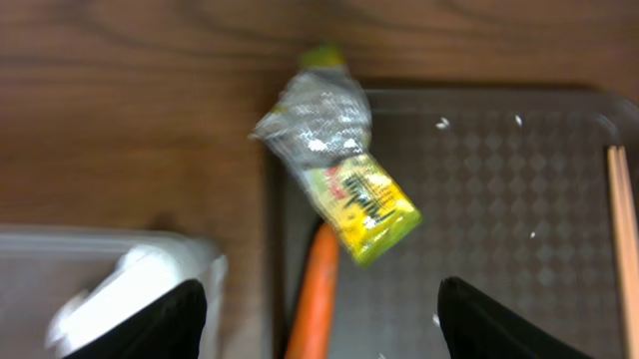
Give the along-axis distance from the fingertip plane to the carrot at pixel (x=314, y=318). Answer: About 7.7 cm
